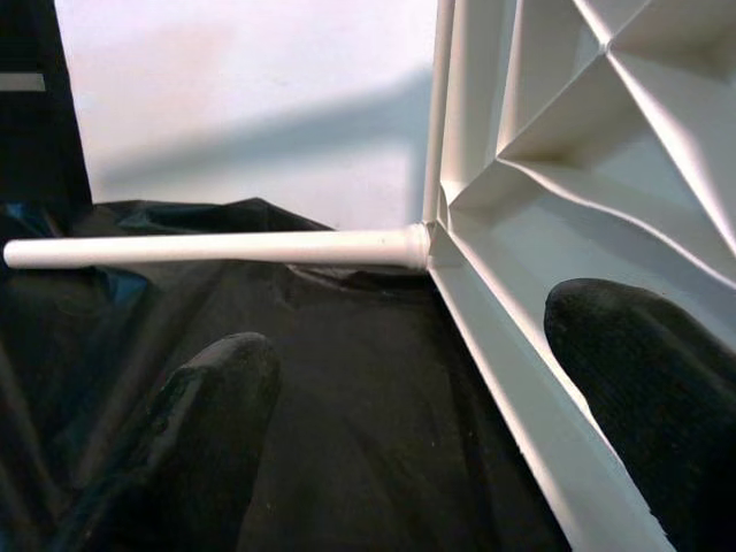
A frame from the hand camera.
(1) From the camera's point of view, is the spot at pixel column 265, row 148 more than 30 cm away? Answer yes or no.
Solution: yes
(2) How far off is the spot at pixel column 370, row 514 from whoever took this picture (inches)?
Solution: Maybe 8.6 in.
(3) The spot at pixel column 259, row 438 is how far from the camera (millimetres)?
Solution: Close to 90 mm.
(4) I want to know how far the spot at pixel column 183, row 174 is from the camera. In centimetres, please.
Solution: 58.5 cm or so.
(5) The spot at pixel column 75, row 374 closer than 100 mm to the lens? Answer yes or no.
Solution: no
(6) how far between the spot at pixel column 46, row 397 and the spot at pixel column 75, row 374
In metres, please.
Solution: Around 0.023 m.
